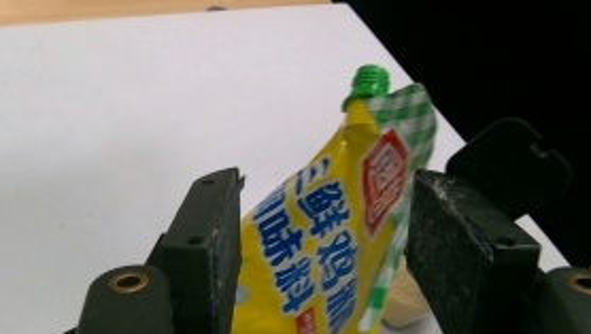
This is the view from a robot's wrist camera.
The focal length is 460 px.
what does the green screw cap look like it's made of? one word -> Plastic
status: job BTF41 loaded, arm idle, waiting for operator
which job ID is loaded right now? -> Job BTF41
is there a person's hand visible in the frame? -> No, there's no hand in view.
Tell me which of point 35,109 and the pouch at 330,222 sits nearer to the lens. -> the pouch at 330,222
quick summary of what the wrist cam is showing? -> A yellow packet with blue Chinese characters and a green cap sits between two dark gripper fingers over a white surface.
